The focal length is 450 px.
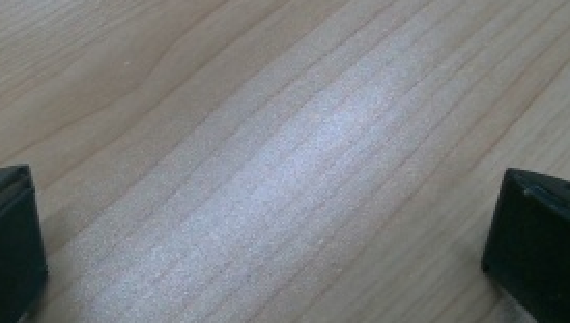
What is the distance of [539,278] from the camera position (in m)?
0.079

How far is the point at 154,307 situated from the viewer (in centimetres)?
9.0

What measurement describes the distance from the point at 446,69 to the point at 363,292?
0.065 m

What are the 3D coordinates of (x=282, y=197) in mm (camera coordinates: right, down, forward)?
(-1, 9, 105)

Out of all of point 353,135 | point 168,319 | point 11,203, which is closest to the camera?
point 11,203

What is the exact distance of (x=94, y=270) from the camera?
0.092 meters

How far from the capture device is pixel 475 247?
106 mm

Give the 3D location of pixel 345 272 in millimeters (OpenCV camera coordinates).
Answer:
(13, 24, 99)

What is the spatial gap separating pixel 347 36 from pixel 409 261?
0.206 feet

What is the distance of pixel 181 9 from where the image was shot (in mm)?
125

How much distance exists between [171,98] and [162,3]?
3.1cm

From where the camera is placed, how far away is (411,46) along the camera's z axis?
0.129 meters

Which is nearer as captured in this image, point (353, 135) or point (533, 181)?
point (533, 181)

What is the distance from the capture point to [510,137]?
12.0cm

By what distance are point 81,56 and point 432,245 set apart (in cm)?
9.8

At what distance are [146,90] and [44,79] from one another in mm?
26

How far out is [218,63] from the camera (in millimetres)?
119

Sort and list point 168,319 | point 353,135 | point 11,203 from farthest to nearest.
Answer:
point 353,135
point 168,319
point 11,203

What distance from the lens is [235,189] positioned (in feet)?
0.342

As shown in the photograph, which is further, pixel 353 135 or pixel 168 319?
pixel 353 135

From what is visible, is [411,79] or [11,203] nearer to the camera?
[11,203]

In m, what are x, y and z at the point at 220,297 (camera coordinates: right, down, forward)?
(-0.014, 0.029, 0.093)

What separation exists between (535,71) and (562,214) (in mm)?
68
